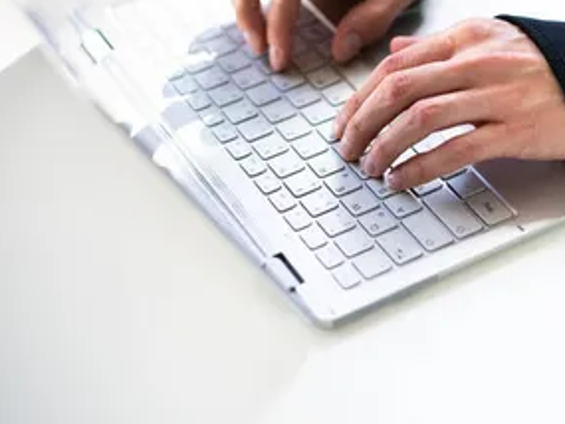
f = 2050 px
Q1. What's the straight distance from the silver laptop seen at (278, 133) over to the laptop keyboard seen at (310, 155)? Reply in plain English.
A1. They're about 0.1 feet apart.

